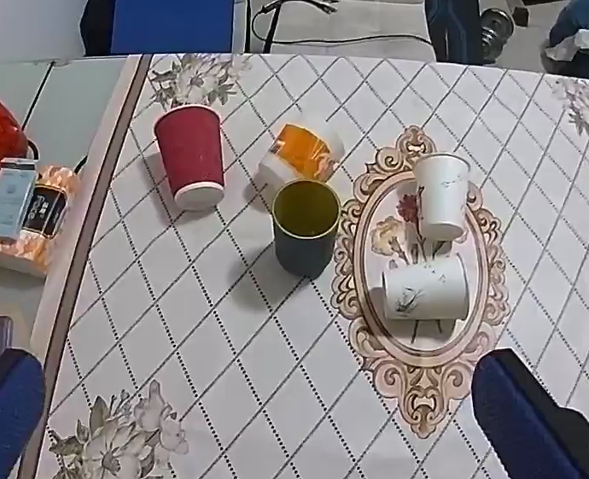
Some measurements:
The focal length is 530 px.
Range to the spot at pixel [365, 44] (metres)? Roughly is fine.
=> 1.24 m.
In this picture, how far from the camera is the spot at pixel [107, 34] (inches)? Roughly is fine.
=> 47 in.
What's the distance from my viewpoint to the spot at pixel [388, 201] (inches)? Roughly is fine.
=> 26 in.
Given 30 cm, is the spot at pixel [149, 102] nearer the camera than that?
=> No.
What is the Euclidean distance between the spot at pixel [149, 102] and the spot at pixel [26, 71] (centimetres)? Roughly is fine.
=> 26 cm.
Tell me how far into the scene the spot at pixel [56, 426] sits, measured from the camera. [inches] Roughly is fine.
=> 20 in.
